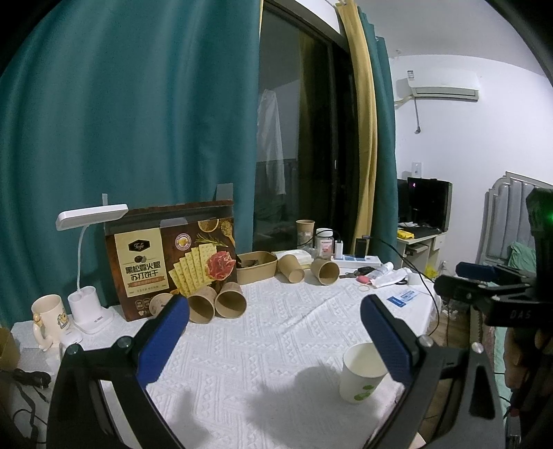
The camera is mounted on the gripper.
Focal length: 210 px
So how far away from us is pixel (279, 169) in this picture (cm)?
About 103.3 cm.
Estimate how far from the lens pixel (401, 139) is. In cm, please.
About 185.0 cm.
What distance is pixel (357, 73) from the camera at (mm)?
About 963 mm.
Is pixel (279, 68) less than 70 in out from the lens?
Yes.
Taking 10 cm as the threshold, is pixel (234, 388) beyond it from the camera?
Yes.
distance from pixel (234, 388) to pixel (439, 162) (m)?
About 2.383 m.
